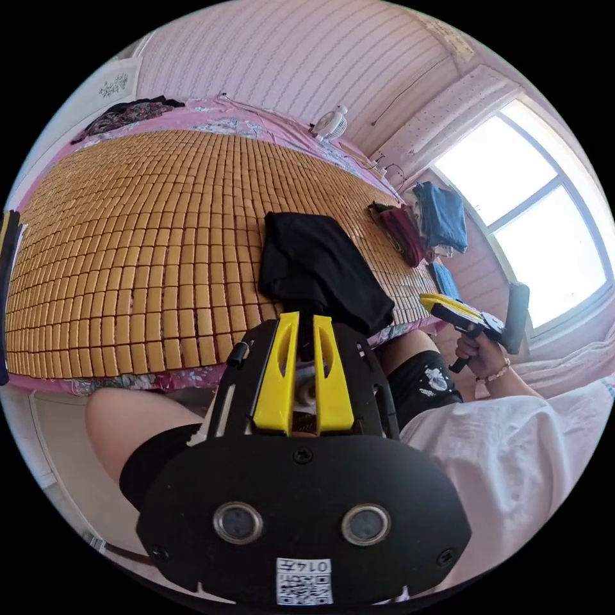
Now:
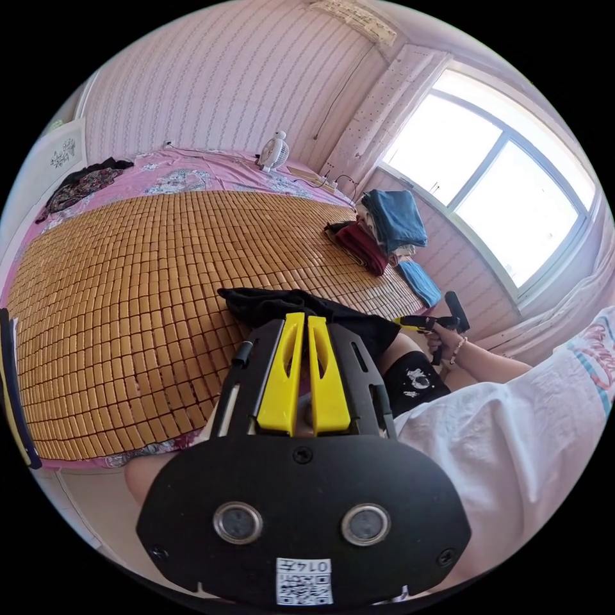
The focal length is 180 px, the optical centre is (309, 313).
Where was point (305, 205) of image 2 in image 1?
[352, 180]
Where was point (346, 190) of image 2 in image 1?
[393, 181]
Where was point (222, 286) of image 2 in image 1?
[257, 222]
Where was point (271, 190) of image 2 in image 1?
[321, 157]
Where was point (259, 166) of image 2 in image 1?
[312, 134]
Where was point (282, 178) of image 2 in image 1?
[333, 150]
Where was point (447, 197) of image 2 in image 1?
[489, 219]
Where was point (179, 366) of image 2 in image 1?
[186, 290]
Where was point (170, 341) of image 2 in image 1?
[185, 262]
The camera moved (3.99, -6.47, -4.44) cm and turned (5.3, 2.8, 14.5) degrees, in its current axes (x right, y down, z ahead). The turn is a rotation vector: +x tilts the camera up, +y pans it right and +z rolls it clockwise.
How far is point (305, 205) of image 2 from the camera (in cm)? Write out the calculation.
Same point in image 1: (352, 180)
Lens distortion: too large to triangulate
Estimated depth: about 95.8 cm
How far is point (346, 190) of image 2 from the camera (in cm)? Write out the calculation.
Same point in image 1: (393, 181)
Lens distortion: too large to triangulate
Estimated depth: about 181.8 cm
